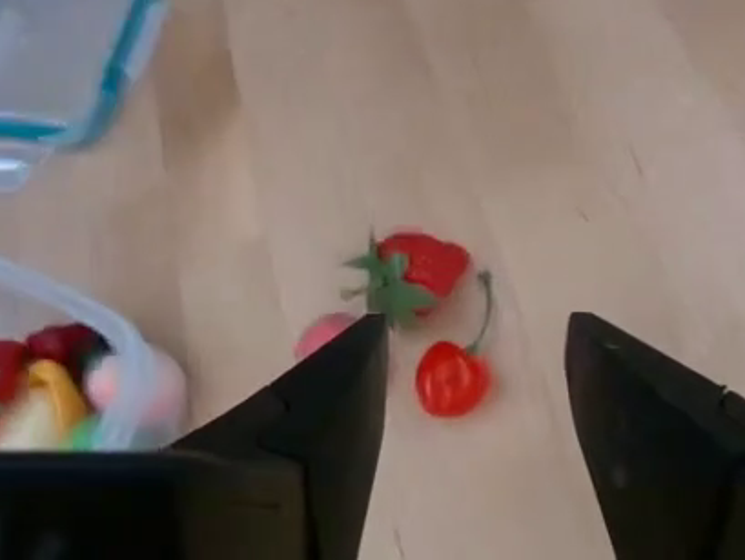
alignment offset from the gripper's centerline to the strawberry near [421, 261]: Left by 0.5 inches, down by 0.9 inches.
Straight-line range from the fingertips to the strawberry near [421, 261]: 3.8 inches.
